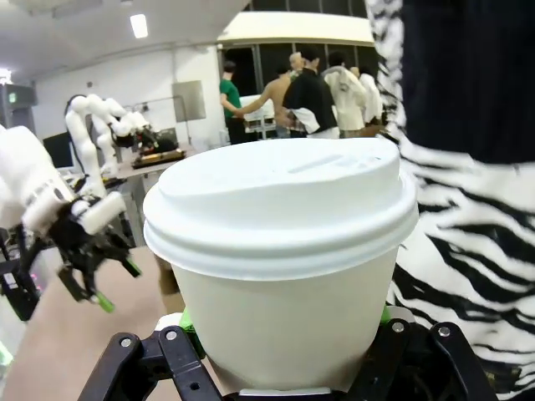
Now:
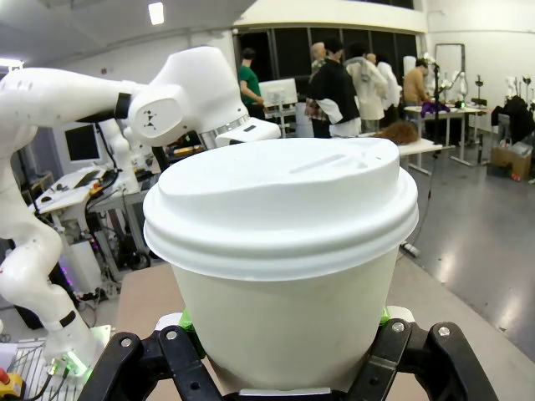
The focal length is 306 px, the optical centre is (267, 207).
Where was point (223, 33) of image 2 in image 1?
[208, 48]
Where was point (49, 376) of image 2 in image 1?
out of view
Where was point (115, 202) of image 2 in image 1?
hidden
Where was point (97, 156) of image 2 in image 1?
[71, 164]
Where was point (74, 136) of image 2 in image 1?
[50, 144]
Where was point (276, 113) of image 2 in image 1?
[258, 127]
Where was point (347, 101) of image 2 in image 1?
[324, 110]
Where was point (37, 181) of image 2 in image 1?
hidden
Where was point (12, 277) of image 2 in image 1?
out of view
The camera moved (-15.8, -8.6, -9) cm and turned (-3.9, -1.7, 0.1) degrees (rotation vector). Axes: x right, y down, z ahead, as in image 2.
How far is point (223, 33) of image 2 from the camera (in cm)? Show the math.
In image 1: (208, 48)
Lens distortion: too large to triangulate
Depth ≈ 556.0 cm
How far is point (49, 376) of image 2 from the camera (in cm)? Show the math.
In image 1: out of view, so can't triangulate
Depth ≈ 56.6 cm
